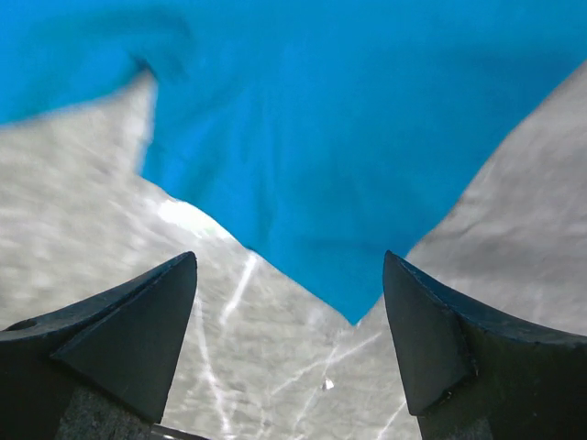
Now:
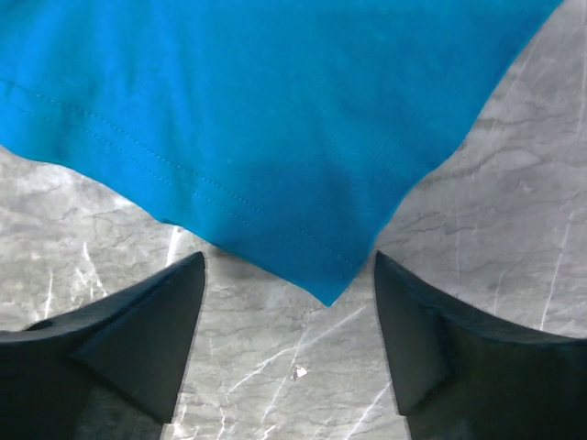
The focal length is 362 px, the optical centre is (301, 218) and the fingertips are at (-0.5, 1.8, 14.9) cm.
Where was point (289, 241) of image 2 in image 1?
[329, 271]
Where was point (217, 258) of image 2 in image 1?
[278, 279]
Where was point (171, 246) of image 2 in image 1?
[248, 267]
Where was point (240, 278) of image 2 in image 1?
[292, 296]
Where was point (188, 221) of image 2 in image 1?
[263, 248]
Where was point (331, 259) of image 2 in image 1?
[358, 287]
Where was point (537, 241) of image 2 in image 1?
[516, 293]
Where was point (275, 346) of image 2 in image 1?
[311, 358]
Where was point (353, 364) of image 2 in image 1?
[371, 383]
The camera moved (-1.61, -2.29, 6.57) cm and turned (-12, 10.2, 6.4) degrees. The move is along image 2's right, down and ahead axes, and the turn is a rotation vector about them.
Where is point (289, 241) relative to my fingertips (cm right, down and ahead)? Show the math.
Same point in image 1: (329, 271)
Lens distortion: small
Corrected for the turn = (329, 271) rotated by (12, -10.2, -6.4) degrees = (266, 195)
Parallax in y = 195 − 241 = -46 px
Pixels from centre = 195 − 218 = -23 px
Depth = (focal length × move down − pixels from centre × move ahead) / parallax = (362 × (-2.29) − (-23) × 6.57) / (-46) = (-828.98 − (-151.11)) / (-46) = -677.87 / (-46) = 14.7 cm
Right of the camera = (x − centre x) × depth / focal length = (289 − 301) × 14.7 / 362 = -0.5 cm
Down from the camera = (y − centre y) × depth / focal length = (241 − 218) × 14.7 / 362 = 0.9 cm
Offset = (right, down, depth) − fingertips = (-0.5, 0.9, 14.7) − (-0.5, 1.8, 14.9) = (0.0, -0.9, -0.2) cm
Between the fingers? maybe
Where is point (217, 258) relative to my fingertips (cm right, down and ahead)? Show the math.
Same point in image 1: (278, 279)
Lens distortion: small
Corrected for the turn = (278, 279) rotated by (12, -10.2, -6.4) degrees = (215, 209)
Parallax in y = 209 − 258 = -49 px
Pixels from centre = 209 − 218 = -9 px
Depth = (focal length × move down − pixels from centre × move ahead) / parallax = (362 × (-2.29) − (-9) × 6.57) / (-49) = (-828.98 − (-59.13)) / (-49) = -769.85 / (-49) = 15.7 cm
Right of the camera = (x − centre x) × depth / focal length = (217 − 301) × 15.7 / 362 = -3.6 cm
Down from the camera = (y − centre y) × depth / focal length = (258 − 218) × 15.7 / 362 = 1.7 cm
Offset = (right, down, depth) − fingertips = (-3.6, 1.7, 15.7) − (-0.5, 1.8, 14.9) = (-3.1, -0.1, 0.8) cm
Between the fingers? maybe
